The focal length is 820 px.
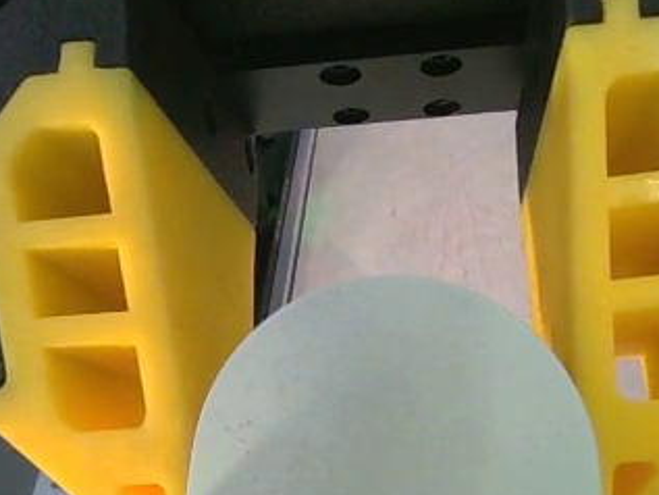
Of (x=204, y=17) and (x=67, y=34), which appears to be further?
(x=204, y=17)

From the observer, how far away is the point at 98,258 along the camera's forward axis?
0.303 feet

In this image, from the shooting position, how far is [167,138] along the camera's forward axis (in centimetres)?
9.9

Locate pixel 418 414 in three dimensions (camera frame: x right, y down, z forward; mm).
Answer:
(8, 16, 75)

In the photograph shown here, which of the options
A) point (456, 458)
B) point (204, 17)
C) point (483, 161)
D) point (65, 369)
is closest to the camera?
point (456, 458)

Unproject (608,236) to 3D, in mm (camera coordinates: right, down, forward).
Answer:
(29, -1, 84)

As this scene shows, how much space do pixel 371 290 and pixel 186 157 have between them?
0.038 metres

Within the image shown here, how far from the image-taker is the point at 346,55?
0.123m

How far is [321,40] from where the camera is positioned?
0.403 feet

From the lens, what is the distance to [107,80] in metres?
0.089

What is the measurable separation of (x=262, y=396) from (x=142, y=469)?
2.3cm

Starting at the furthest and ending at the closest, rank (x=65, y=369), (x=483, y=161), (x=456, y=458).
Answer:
(x=483, y=161) > (x=65, y=369) > (x=456, y=458)

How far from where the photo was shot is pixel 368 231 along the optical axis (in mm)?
474

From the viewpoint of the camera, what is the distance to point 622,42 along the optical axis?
3.24 inches

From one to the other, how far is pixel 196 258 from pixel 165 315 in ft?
0.045

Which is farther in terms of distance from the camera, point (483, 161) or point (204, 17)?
point (483, 161)

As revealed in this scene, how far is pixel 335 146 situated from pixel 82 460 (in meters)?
0.436

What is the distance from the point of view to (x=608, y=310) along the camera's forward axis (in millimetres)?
84

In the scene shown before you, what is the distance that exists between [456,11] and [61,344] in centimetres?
7.0

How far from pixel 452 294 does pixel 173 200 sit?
3.8 cm

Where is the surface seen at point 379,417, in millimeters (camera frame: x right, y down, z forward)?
(5, 16, 75)

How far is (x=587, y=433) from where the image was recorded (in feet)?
0.236

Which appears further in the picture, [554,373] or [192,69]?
[192,69]
